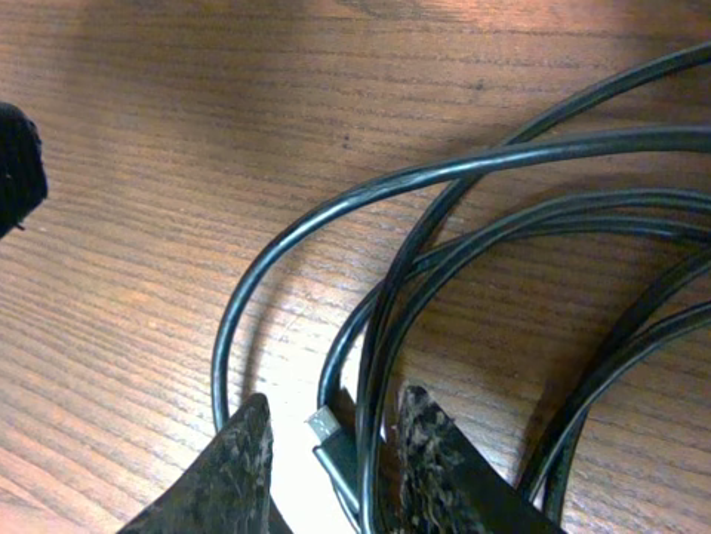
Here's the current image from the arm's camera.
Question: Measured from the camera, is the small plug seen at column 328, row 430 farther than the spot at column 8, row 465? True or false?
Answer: False.

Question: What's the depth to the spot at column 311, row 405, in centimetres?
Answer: About 13.8 cm.

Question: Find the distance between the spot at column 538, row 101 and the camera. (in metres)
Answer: About 0.125 m.

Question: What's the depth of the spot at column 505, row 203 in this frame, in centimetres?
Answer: About 12.6 cm.

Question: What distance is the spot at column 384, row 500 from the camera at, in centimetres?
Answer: About 12.9 cm.

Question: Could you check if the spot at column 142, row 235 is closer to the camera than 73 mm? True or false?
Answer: False.

